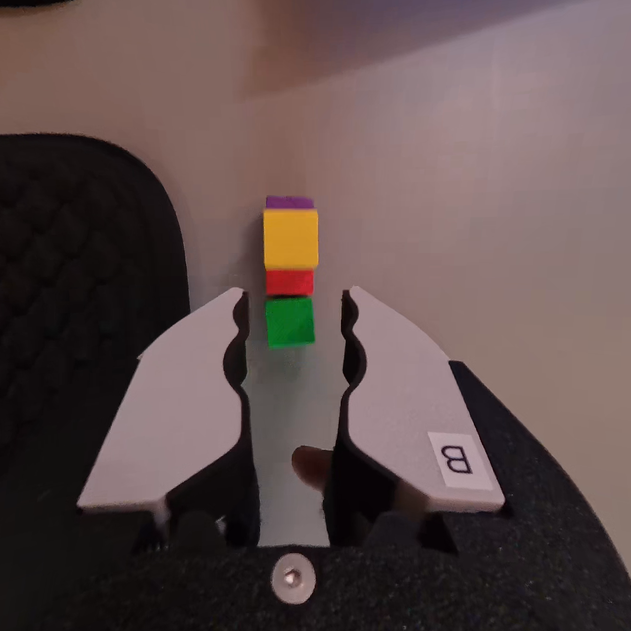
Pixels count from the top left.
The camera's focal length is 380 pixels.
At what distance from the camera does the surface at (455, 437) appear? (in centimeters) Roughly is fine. I'd estimate 8 centimeters.
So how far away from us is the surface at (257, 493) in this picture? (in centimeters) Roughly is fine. The depth is 18 centimeters.
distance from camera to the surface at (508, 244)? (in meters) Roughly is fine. Depth: 0.19 meters.
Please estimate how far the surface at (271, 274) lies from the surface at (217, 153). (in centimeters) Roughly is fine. Estimated: 7 centimeters.
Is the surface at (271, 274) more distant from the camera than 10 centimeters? yes
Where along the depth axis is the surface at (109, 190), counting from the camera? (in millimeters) Close to 153 millimeters.
